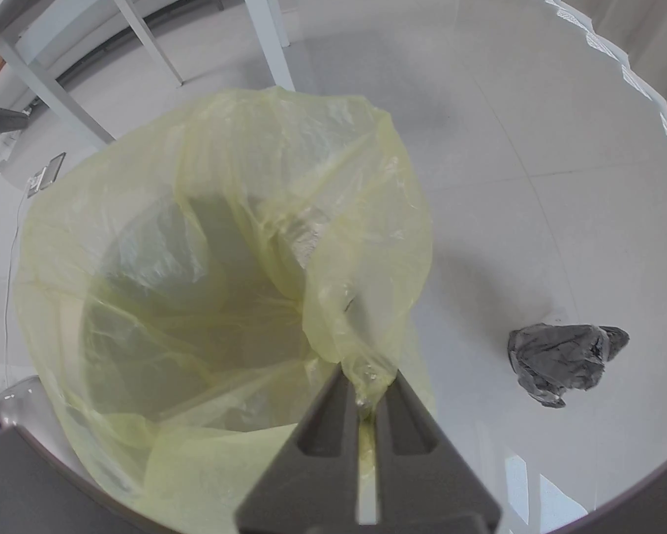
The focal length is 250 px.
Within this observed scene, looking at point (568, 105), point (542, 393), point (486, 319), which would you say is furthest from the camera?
point (568, 105)

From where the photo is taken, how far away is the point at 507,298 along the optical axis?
32.4cm

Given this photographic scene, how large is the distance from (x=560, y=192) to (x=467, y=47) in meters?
0.45

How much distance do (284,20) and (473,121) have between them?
699 mm

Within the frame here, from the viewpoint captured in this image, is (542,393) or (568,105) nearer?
(542,393)

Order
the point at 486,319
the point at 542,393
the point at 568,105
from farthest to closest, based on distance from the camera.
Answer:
the point at 568,105 → the point at 486,319 → the point at 542,393

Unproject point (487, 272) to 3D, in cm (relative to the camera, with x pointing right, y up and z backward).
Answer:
(22.5, -1.4, -33.7)

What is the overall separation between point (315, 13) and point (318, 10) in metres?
0.02

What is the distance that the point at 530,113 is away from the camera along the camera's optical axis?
379 mm

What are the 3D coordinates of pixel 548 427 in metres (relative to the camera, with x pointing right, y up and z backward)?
(0.303, -0.254, -0.269)

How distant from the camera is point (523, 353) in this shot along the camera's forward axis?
0.24 metres

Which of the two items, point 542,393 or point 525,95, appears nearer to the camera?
point 542,393

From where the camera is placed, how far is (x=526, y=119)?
0.38 m

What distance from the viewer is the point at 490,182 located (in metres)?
0.36

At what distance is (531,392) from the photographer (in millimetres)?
219

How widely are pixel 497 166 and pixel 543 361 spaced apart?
33.0 centimetres

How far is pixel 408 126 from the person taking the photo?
0.41 m

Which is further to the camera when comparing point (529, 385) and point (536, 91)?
point (536, 91)

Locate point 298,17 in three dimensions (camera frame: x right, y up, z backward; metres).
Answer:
(-0.139, 0.777, -0.579)

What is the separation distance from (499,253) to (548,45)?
2.447 ft

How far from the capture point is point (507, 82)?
405 mm

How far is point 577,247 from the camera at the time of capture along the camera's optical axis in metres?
0.31
